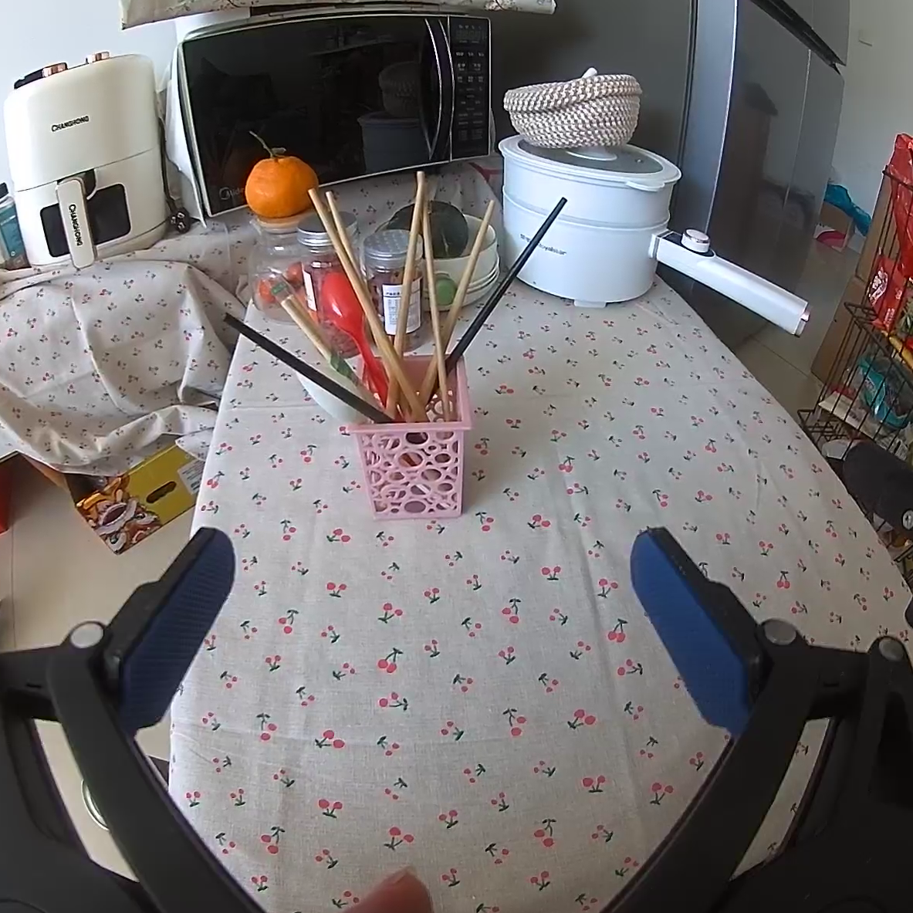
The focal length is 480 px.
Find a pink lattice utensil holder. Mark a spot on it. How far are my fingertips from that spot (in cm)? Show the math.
Where the fingertips would meet: pixel (429, 522), depth ≈ 13.1 cm
Pink lattice utensil holder: pixel (414, 458), depth ≈ 31.5 cm
Ahead = object depth − fingertip depth = 31.5 − 13.1 = 18.4 cm
Right of the fingertips ≈ -1.1 cm
Down from the fingertips ≈ 0.5 cm
Straight-line distance = √(ahead² + right² + down²) = √(18.4² + (-1.1)² + 0.5²) = 18.4 cm
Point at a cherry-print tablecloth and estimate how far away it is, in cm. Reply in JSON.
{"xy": [529, 647], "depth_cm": 27.1}
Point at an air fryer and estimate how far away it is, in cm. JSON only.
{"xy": [82, 153], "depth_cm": 42.2}
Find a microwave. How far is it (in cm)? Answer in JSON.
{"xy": [336, 114], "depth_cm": 54.6}
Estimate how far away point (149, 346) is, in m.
0.58
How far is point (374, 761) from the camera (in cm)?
21.5
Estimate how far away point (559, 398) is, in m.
0.45
